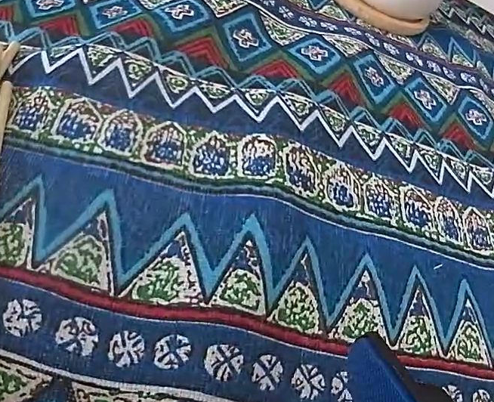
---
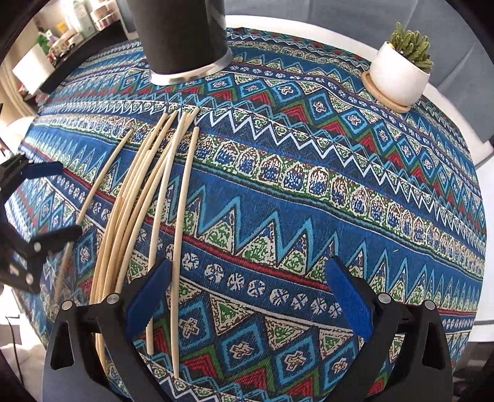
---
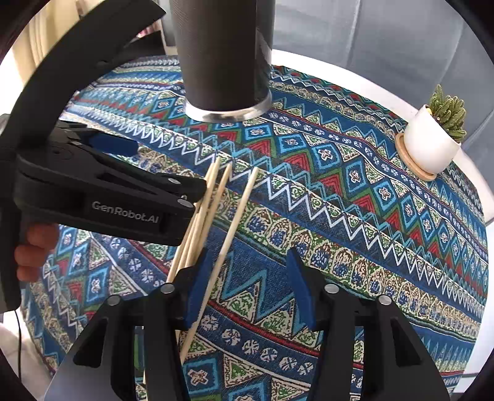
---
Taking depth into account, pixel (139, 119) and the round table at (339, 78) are 0.39 m apart.
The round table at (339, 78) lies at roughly 0.30 m from the camera.
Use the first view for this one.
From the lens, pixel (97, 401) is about 0.11 m away.
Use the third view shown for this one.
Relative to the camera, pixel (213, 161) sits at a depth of 0.17 m.
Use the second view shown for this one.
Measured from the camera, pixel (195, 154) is 0.14 m away.
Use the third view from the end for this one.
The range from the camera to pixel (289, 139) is 0.19 m.
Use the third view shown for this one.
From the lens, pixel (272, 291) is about 0.12 m away.
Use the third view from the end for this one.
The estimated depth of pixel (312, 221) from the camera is 0.17 m.
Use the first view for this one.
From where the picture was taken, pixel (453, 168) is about 0.22 m away.
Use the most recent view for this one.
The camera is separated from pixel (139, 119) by 0.21 m.
